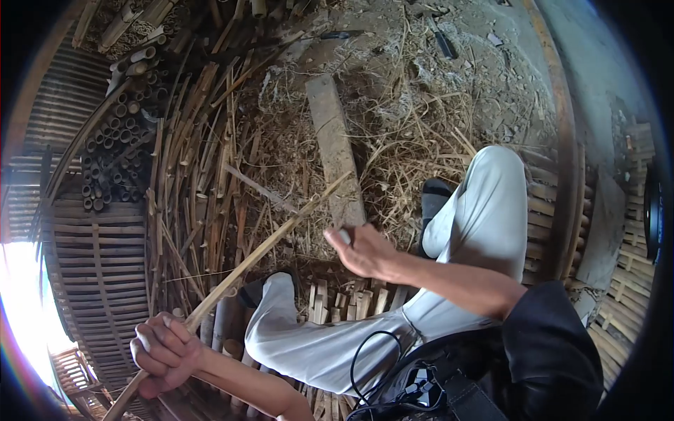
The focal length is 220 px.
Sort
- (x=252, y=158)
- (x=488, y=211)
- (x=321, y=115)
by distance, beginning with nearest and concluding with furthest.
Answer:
(x=488, y=211), (x=321, y=115), (x=252, y=158)

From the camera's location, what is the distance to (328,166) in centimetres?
73.2

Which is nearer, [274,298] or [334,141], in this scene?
[274,298]

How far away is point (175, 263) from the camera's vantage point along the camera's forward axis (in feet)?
2.938

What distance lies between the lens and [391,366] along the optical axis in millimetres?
354

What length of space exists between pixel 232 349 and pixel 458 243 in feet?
3.409

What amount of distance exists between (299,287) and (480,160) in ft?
2.702

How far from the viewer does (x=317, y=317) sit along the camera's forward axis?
2.479ft

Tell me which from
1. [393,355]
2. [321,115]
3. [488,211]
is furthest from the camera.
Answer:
[321,115]

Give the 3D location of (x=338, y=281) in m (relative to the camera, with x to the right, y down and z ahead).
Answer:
(0.034, 0.280, 0.834)

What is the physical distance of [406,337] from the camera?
1.181 ft

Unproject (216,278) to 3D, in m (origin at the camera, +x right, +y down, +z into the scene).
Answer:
(-0.607, 0.365, 1.014)

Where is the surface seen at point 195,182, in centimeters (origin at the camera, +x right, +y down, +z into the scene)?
(-65.2, -13.5, 89.7)

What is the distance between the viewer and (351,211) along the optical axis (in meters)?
0.717

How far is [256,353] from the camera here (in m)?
0.419

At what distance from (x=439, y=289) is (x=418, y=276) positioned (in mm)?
42

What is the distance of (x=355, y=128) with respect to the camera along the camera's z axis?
748 millimetres

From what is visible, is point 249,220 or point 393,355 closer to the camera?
point 393,355

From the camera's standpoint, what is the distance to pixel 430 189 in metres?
0.671

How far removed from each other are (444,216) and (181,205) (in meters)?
1.170

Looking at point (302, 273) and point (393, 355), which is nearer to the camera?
point (393, 355)

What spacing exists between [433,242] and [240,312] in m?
0.815

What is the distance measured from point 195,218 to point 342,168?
2.419 feet
